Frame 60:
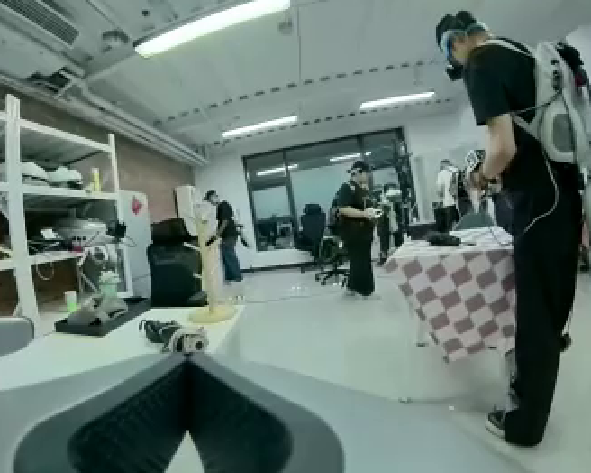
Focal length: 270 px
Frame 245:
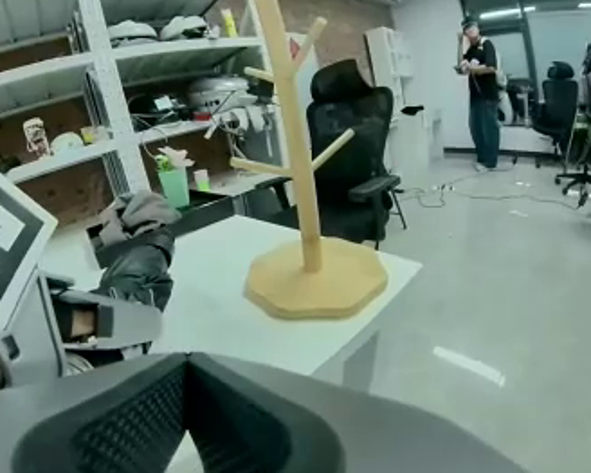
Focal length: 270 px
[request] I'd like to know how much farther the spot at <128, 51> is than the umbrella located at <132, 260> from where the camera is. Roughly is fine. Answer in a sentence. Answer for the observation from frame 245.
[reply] The gap is 2 ft.
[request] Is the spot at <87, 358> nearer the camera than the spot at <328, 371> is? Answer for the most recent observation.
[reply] Yep
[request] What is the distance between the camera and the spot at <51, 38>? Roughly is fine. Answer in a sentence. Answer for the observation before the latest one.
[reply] I'd estimate 4 ft.
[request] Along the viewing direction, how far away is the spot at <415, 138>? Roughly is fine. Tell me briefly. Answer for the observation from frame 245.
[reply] 12 ft from the camera.
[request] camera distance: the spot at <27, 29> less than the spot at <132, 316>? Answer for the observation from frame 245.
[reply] Nope
